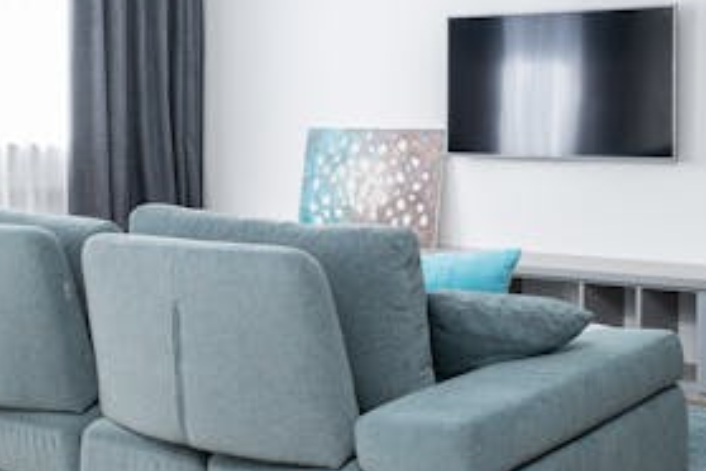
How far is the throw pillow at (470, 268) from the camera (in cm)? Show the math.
Endpoints: (421, 266), (517, 266)
Physical size ≈ 26.4 cm
Size in pixels = 517 - 421 = 96 px
Focal length ≈ 1170 px
Depth = focal length × physical size / size in pixels = 1170 × 26.4 / 96 = 321.8 cm
